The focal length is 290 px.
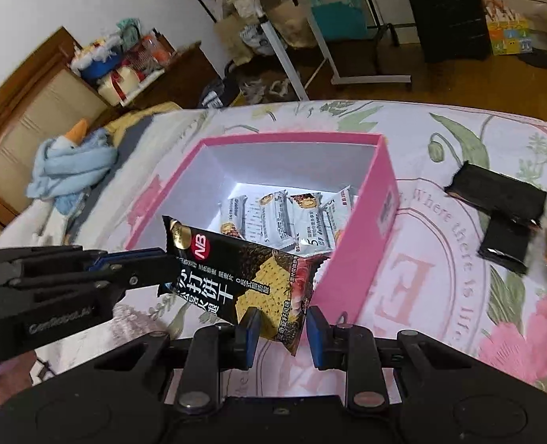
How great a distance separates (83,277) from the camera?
123mm

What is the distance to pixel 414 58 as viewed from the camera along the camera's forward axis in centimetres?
122.4

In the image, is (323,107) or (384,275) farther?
(323,107)

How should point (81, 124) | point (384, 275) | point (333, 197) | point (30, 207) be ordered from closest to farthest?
point (384, 275) < point (333, 197) < point (30, 207) < point (81, 124)

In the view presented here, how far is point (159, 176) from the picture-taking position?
2.243 ft

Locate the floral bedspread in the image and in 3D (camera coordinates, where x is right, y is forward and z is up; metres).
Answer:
(462, 140), at (0.261, 0.342, 0.121)

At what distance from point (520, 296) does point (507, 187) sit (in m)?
0.12

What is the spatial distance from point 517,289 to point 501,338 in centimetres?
5.3

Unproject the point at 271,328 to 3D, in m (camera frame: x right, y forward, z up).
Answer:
(-0.001, 0.147, -0.055)

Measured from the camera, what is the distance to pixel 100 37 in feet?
3.32

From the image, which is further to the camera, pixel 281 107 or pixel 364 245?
pixel 281 107

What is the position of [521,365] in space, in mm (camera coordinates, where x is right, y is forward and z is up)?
(222, 170, -122)

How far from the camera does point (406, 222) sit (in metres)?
0.32

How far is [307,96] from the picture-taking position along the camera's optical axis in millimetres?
1088

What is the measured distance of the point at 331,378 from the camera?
257 mm

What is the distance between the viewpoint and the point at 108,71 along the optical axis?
1048mm

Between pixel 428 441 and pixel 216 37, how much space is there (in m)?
2.05

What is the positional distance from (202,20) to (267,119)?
1.48 m
